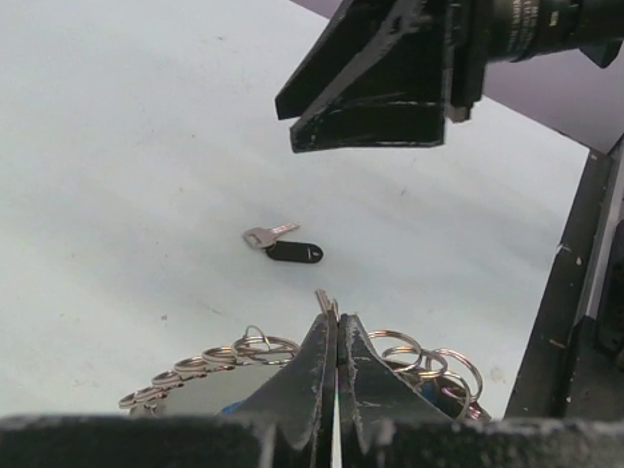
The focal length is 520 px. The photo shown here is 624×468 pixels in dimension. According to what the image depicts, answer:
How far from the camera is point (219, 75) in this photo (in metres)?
0.603

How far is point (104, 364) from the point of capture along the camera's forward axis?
0.340m

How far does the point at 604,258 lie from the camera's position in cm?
51.0

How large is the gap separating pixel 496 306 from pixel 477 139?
25.0 cm

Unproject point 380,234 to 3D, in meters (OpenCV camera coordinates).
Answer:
(0.063, 0.001, 0.477)

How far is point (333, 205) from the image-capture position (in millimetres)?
493

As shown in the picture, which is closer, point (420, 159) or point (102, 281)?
point (102, 281)

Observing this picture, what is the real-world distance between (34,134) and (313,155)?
253 mm

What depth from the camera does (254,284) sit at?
1.346 ft

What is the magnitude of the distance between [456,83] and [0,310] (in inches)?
12.50

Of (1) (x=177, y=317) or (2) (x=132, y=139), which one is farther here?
(2) (x=132, y=139)

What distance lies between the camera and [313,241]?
456 mm

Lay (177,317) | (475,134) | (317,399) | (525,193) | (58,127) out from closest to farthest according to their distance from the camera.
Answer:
(317,399), (177,317), (58,127), (525,193), (475,134)

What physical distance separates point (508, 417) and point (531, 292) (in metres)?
0.136

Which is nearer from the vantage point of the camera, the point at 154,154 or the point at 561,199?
the point at 154,154

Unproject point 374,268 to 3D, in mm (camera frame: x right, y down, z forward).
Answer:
(54, 30, 448)

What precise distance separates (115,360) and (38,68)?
347 mm

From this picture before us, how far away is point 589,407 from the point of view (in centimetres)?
38.6

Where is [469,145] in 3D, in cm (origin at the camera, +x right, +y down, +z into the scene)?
(18.5, -10.4, 60.9)

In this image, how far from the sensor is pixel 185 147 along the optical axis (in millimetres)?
506

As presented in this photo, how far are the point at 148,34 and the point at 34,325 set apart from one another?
1.333 ft

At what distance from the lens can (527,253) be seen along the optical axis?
19.71 inches

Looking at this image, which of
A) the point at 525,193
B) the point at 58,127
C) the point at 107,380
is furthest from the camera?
the point at 525,193
